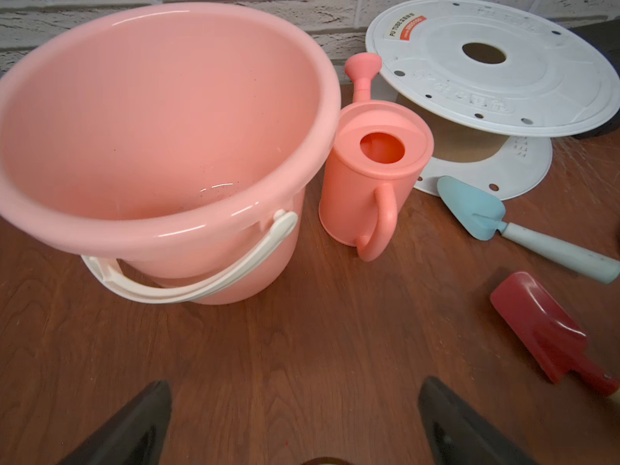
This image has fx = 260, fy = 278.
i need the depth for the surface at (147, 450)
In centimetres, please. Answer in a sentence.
In this image, the depth of the surface at (147, 450) is roughly 7.6 centimetres.

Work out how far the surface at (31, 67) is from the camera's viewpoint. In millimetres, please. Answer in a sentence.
In this image, the depth of the surface at (31, 67) is roughly 163 millimetres.

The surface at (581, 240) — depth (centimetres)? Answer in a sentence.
Measured from the camera, the surface at (581, 240) is 34.7 centimetres away.

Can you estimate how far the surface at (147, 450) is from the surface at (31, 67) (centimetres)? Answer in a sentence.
The Euclidean distance from the surface at (31, 67) to the surface at (147, 450) measures 22.8 centimetres.

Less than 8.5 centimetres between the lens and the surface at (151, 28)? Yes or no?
No.

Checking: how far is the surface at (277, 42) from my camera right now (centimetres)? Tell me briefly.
The depth of the surface at (277, 42) is 21.1 centimetres.

